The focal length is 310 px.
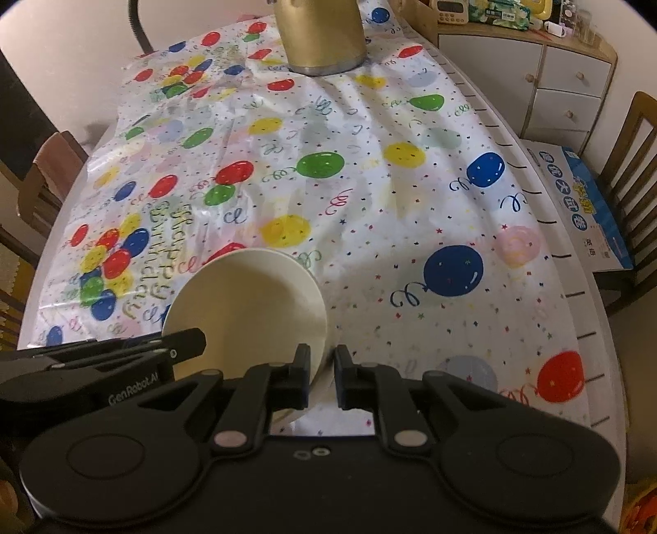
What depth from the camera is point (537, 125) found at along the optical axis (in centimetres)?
61.8

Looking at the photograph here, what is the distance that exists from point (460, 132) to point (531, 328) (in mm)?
230

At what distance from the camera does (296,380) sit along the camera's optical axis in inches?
3.84

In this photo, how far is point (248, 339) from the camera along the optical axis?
184 millimetres

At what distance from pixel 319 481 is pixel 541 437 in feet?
0.161

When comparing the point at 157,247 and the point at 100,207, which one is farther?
the point at 100,207

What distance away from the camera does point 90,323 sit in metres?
0.290

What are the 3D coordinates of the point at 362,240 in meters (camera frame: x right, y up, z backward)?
(0.035, 0.035, -0.265)

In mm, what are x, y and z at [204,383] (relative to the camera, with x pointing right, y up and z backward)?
(-34, -30, -80)

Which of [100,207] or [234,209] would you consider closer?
[234,209]

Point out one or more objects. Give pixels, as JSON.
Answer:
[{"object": "blue box", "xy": [591, 205]}]

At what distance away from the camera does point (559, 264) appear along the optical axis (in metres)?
0.212

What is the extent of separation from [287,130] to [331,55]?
0.179 meters

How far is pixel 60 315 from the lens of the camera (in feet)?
1.019

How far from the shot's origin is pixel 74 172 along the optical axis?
0.788 meters

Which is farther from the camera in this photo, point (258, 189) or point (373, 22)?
point (373, 22)

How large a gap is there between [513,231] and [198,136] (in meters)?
0.436

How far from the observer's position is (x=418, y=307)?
0.229 meters
